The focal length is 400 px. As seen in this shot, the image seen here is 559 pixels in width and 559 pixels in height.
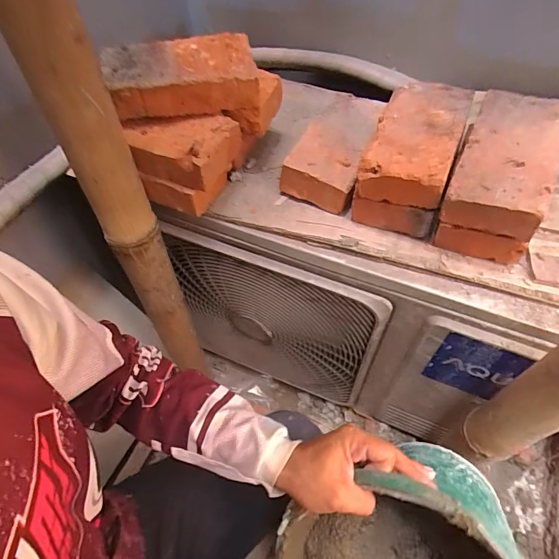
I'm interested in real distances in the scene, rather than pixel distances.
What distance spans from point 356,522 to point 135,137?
0.528m

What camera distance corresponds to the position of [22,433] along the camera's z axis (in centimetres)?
25.6

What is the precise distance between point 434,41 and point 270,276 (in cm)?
55.9

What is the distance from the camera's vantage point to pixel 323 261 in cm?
53.1

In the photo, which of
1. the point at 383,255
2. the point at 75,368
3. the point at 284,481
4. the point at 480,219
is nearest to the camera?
the point at 75,368

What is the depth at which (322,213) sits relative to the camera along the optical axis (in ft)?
1.789

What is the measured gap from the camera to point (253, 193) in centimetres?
57.1

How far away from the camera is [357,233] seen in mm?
522

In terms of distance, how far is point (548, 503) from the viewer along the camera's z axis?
2.611 ft

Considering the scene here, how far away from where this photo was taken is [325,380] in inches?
32.16

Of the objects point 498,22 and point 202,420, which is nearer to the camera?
point 202,420

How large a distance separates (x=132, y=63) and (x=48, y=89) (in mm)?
141

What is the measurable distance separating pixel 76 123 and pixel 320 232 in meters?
0.304

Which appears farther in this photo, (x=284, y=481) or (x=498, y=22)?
(x=498, y=22)

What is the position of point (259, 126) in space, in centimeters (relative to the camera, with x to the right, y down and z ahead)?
(-2.7, -20.6, 53.3)

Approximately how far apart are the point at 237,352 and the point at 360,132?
1.870ft

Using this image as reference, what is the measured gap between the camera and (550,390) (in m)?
0.397

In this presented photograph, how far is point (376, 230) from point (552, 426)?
29.7 cm

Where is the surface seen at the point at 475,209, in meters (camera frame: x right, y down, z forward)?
(0.212, -0.076, 0.428)

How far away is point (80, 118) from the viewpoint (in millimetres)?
391

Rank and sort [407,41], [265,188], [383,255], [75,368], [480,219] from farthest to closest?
1. [407,41]
2. [265,188]
3. [383,255]
4. [480,219]
5. [75,368]

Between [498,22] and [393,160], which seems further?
[498,22]

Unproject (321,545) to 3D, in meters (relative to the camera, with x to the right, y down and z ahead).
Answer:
(0.048, 0.306, 0.457)
